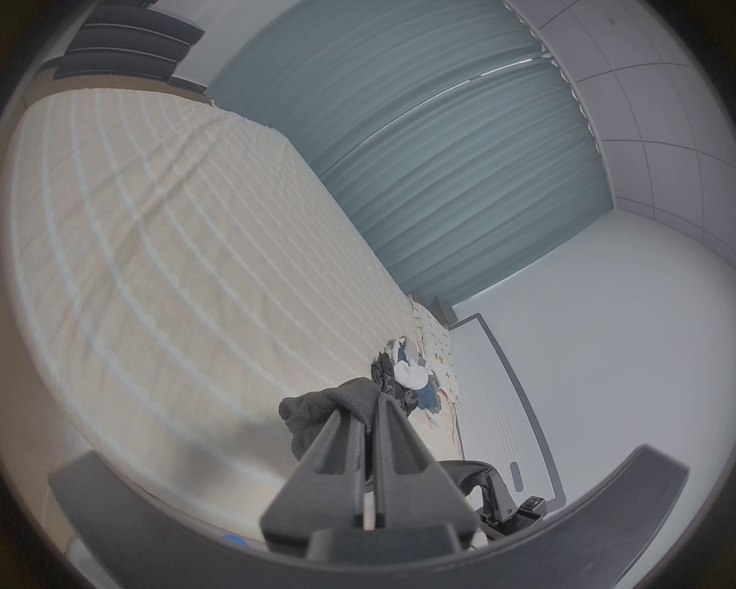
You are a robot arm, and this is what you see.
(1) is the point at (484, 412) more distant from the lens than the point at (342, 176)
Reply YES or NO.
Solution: NO
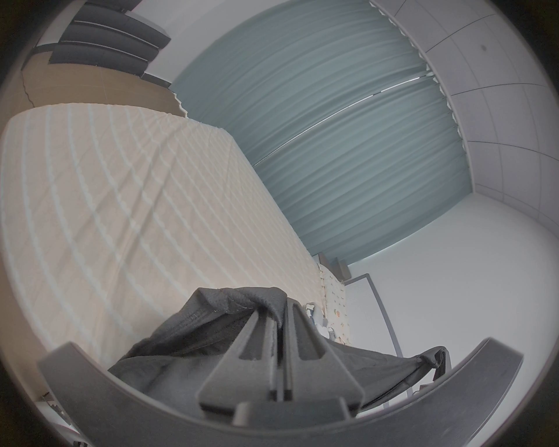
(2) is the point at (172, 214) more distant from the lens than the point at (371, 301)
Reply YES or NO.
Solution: NO
